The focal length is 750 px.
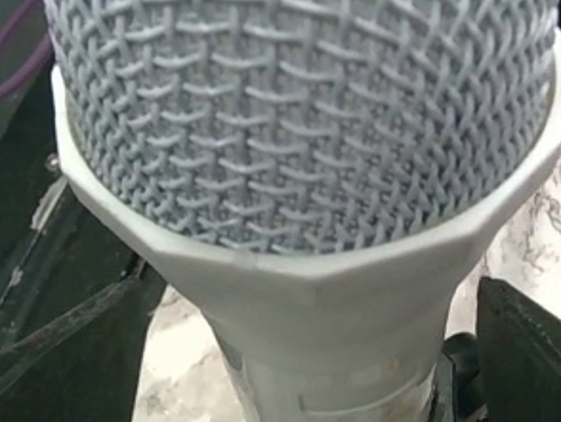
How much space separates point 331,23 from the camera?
0.076m

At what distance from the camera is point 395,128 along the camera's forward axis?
84 mm

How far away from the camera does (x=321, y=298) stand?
99 mm

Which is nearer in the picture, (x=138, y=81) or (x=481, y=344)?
(x=138, y=81)

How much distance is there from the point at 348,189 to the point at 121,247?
0.373 m

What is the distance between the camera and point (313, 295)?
9.8 centimetres

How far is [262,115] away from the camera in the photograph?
0.082m

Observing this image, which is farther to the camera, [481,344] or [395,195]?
[481,344]

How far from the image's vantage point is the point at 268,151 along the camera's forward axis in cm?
8.5

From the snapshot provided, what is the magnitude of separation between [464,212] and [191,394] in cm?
31.7

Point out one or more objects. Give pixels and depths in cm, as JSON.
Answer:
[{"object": "grey-white microphone", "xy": [304, 27], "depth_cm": 7.6}]

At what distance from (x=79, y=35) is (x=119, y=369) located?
0.067m

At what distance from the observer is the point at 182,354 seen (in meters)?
0.403

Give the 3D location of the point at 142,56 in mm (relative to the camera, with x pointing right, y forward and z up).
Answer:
(-15, 82, 17)

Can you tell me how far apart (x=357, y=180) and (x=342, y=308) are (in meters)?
0.022

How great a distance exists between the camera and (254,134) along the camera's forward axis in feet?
0.276

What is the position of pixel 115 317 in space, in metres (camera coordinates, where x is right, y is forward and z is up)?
(-0.028, 0.130, -0.018)
